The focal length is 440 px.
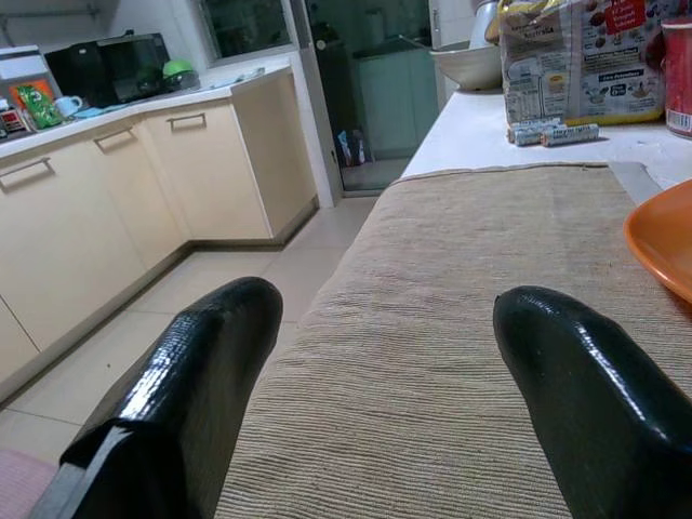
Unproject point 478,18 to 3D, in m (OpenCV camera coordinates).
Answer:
(0.193, -0.351, 0.631)

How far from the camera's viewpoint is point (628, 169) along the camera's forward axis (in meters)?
0.320

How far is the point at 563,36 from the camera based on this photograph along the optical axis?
0.393m

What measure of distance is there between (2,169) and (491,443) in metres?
1.472

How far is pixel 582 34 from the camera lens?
0.385 m

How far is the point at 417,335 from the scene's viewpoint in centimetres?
19.9

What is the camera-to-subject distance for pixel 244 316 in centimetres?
8.7

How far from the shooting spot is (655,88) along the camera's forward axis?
0.379m

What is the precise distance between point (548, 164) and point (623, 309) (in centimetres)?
19.0

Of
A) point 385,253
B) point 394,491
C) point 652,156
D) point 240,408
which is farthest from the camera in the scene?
point 652,156

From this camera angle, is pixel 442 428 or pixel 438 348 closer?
pixel 442 428

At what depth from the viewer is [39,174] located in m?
1.277

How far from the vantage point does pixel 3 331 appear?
1199mm

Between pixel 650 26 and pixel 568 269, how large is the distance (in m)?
0.280

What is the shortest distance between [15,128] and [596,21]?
1.605m

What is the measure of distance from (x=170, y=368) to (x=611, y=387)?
66mm

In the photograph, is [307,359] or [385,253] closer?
[307,359]

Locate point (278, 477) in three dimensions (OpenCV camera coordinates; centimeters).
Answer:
(-2.3, 7.5, 14.8)

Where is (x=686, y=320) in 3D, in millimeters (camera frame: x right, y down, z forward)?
(139, 25, 176)

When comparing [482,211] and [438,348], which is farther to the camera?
[482,211]

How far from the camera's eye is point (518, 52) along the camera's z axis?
1.382 ft

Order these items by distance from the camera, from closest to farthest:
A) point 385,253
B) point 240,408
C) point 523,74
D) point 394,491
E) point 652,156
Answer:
1. point 240,408
2. point 394,491
3. point 385,253
4. point 652,156
5. point 523,74

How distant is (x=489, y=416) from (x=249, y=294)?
10.5 centimetres
